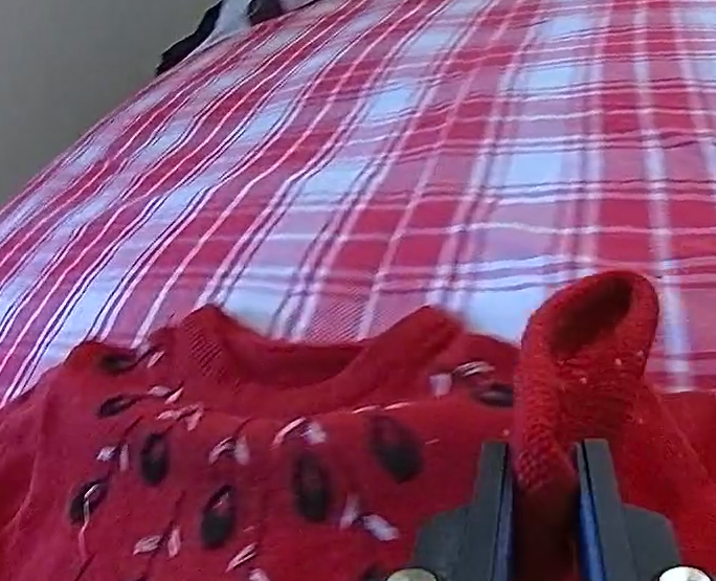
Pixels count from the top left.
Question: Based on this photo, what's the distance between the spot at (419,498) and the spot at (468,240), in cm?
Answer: Looks like 18.7 centimetres.

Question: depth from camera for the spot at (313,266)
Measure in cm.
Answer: I'd estimate 41.5 centimetres.

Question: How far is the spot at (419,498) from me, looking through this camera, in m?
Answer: About 0.238 metres from the camera.

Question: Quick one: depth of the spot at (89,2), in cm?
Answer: About 184.4 centimetres.

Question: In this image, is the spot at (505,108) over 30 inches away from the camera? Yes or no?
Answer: no

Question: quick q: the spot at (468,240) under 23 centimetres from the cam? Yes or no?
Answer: no

